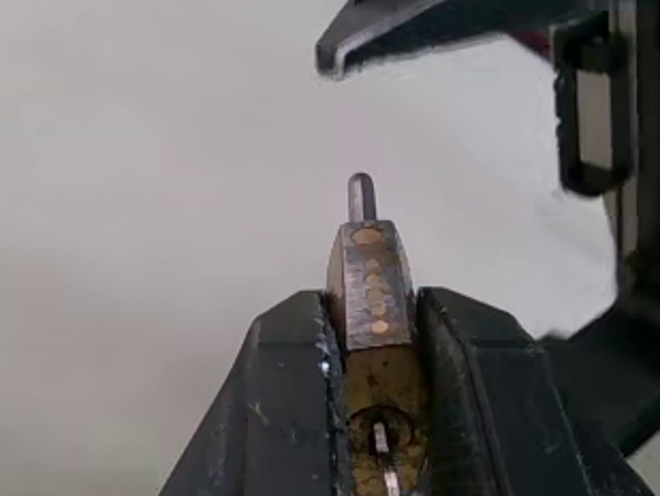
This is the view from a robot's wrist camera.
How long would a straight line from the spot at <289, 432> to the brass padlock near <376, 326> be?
~2.7 cm
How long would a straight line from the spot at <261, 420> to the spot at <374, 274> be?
~3.4 cm
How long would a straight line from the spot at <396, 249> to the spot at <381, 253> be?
~0.3 cm
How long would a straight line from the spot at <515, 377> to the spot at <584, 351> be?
~9.1 cm
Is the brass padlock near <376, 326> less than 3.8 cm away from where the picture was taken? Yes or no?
No
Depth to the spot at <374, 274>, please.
~10.0 cm
